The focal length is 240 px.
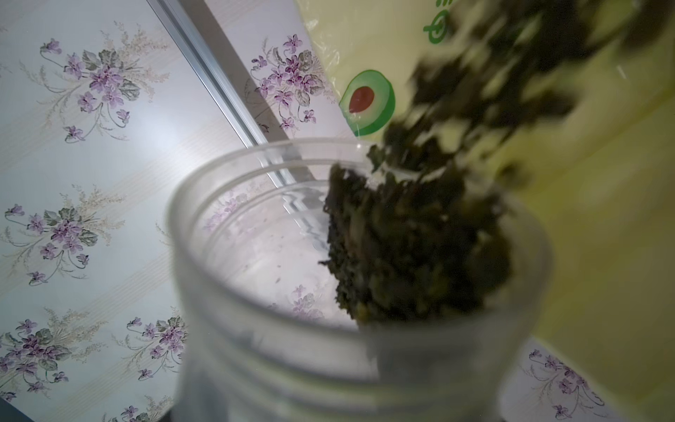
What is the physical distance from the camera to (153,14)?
0.310 metres

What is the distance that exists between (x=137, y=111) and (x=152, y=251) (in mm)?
198

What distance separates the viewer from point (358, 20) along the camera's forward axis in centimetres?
15.0

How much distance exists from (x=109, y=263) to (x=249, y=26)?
397mm

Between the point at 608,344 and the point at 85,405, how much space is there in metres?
0.676

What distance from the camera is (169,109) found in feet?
1.112

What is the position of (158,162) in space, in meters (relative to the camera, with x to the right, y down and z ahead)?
(-0.260, -0.063, 0.352)

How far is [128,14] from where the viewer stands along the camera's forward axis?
1.000 feet

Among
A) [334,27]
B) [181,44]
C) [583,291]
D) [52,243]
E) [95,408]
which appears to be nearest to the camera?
[583,291]

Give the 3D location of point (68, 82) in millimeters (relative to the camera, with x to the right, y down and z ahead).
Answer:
(-346, -154, 309)

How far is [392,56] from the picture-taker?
0.164 metres

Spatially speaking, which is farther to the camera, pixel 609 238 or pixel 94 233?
pixel 94 233

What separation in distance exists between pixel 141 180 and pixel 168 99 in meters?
0.119

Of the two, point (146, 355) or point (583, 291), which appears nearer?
point (583, 291)

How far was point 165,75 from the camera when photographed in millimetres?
329

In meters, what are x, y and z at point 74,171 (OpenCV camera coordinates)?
(-0.366, -0.049, 0.334)

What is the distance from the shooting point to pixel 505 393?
0.476m

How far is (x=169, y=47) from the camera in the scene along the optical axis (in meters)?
0.322

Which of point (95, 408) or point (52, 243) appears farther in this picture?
point (95, 408)

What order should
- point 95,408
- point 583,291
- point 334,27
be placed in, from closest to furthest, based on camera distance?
point 583,291 → point 334,27 → point 95,408

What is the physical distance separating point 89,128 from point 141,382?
40.4 cm

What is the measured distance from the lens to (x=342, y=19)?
0.485 ft

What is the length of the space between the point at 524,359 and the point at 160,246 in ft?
2.395
